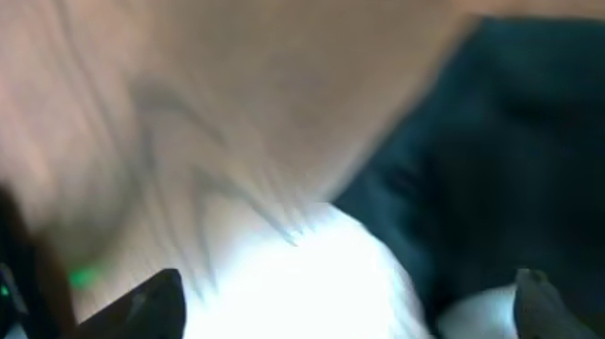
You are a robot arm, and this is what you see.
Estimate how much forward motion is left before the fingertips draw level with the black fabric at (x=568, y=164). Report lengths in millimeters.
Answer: 164
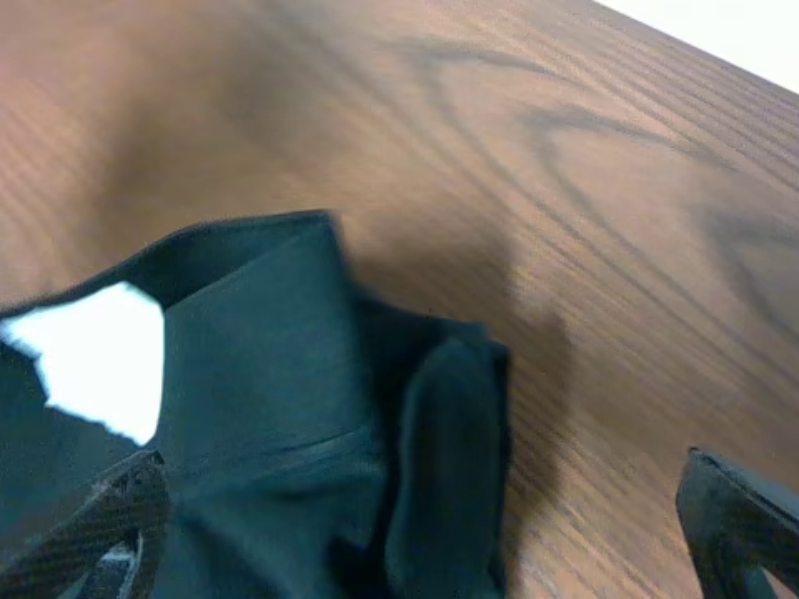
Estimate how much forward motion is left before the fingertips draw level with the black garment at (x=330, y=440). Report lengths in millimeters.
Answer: 54
